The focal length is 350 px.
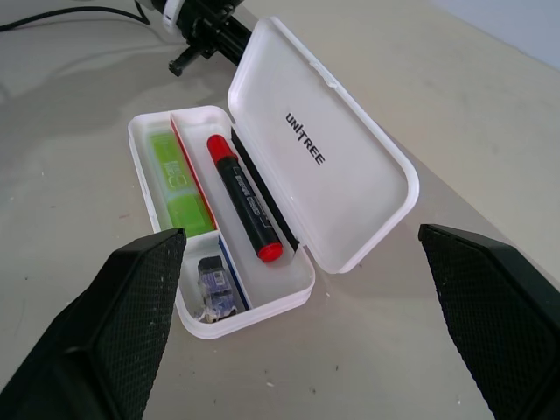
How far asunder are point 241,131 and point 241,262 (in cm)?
11.8

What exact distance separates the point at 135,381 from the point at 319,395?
0.140m

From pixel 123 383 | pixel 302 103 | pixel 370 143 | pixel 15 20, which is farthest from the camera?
pixel 15 20

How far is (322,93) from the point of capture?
212mm

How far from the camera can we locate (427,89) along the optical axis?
0.408m

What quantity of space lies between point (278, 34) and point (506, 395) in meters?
0.245

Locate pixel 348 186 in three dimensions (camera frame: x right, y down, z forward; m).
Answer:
(0.043, -0.013, 0.198)

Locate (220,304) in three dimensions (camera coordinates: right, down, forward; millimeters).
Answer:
(-30, 53, 191)

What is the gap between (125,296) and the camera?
65 millimetres

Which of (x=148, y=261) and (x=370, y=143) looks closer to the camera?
(x=148, y=261)

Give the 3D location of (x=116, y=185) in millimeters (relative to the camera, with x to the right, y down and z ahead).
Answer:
(-118, -17, 256)

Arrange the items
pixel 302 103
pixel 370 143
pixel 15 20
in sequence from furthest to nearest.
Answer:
pixel 15 20 > pixel 302 103 > pixel 370 143

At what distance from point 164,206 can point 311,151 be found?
0.372 ft

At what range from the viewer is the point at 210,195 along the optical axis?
26.4cm

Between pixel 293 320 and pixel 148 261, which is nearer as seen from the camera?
pixel 148 261

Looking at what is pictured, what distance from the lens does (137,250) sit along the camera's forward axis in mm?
77

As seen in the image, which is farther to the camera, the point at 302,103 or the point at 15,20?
the point at 15,20

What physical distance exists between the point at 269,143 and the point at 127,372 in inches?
8.57

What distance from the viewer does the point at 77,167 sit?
261 millimetres

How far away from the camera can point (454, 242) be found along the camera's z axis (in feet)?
0.277

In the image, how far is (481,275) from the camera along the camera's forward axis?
7.3 cm

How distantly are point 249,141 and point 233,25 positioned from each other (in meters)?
0.113

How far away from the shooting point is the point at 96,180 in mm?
256
